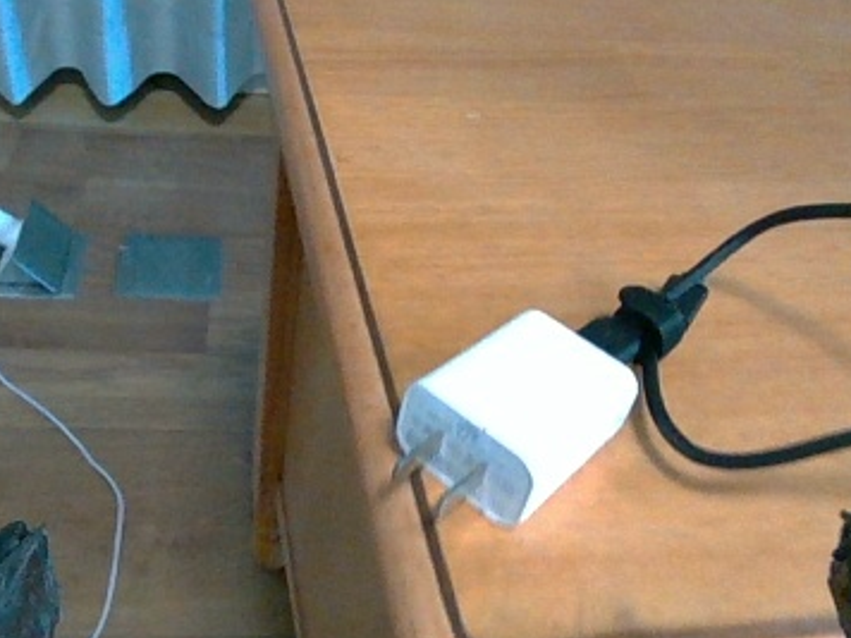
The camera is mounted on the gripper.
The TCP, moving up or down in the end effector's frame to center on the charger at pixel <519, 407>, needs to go 5 centimeters down.
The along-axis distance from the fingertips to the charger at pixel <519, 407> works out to 11 centimeters.
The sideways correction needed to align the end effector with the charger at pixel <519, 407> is 3 centimeters right.
